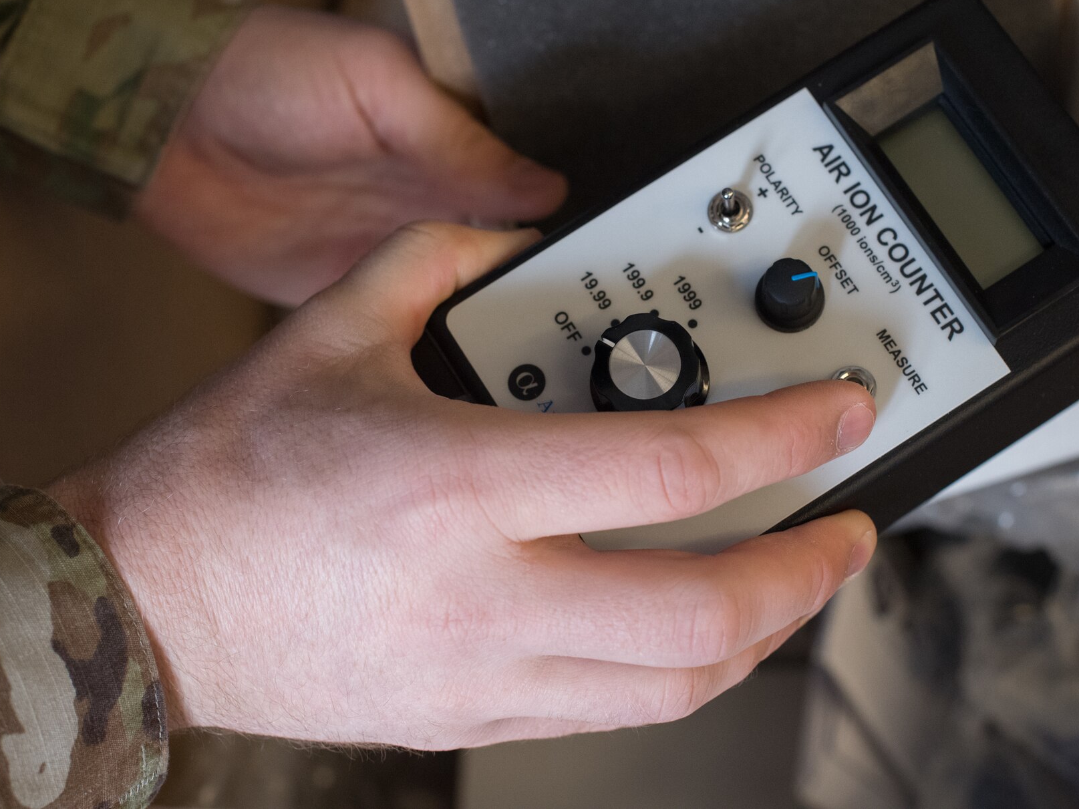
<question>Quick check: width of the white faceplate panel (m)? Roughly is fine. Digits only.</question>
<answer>0.09</answer>
